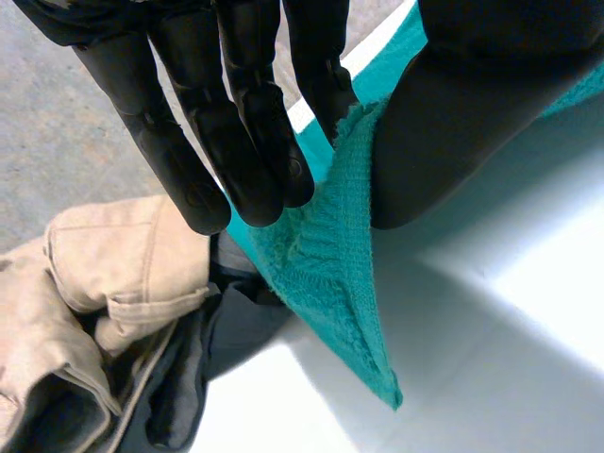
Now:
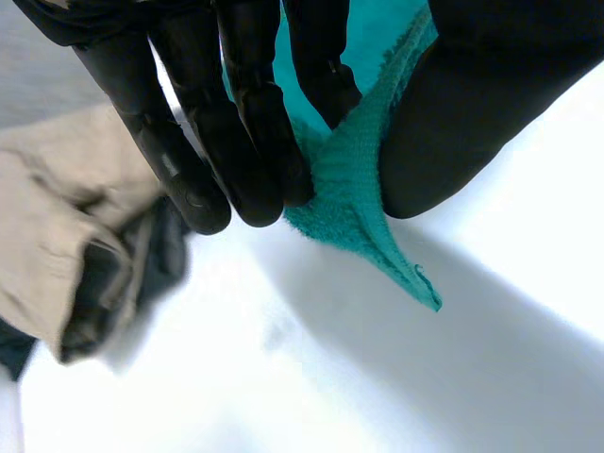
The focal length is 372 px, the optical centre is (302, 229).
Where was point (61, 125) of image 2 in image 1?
[93, 212]
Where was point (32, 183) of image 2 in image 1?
[41, 279]
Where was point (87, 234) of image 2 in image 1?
[53, 363]
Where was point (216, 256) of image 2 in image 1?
[240, 424]
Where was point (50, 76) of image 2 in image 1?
[142, 173]
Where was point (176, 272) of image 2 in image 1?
[180, 436]
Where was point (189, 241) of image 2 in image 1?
[211, 386]
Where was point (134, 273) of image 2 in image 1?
[118, 424]
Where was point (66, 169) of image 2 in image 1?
[75, 265]
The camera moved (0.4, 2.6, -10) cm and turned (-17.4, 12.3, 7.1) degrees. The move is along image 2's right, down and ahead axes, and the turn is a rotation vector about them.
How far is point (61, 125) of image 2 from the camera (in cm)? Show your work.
In image 1: (93, 212)
Lens distortion: small
With the camera's turn undone = (93, 212) rotated by (17.4, -12.3, -7.1) degrees = (-54, 119)
Parallax in x = -54 - 61 = -115 px
Pixels from centre = -54 - 302 = -356 px
Depth = (focal length · move right - pixels from centre · move ahead) / parallax = (372 · 0.4 - (-356) · (-10)) / (-115) = (148.8 - 3560) / (-115) = -3411.2 / (-115) = 29.7 cm
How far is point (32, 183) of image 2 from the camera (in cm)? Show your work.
In image 1: (41, 279)
Lens distortion: small
With the camera's turn undone = (41, 279) rotated by (17.4, -12.3, -7.1) degrees = (-95, 208)
Parallax in x = -95 - 32 = -127 px
Pixels from centre = -95 - 302 = -397 px
Depth = (focal length · move right - pixels from centre · move ahead) / parallax = (372 · 0.4 - (-397) · (-10)) / (-127) = (148.8 - 3970) / (-127) = -3821.2 / (-127) = 30.1 cm
